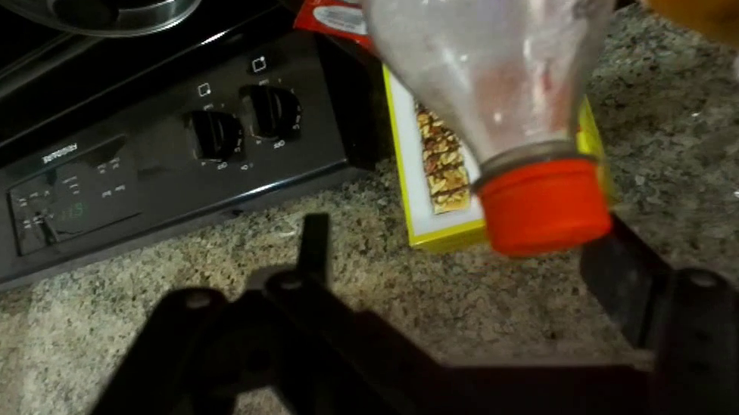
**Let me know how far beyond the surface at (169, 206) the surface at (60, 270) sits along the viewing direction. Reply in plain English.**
It's 0.122 m deeper.

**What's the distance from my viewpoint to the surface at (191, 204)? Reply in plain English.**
0.591 m or so.

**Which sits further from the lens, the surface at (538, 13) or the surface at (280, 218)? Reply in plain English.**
Farther: the surface at (280, 218)

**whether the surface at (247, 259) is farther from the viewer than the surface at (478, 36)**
Yes

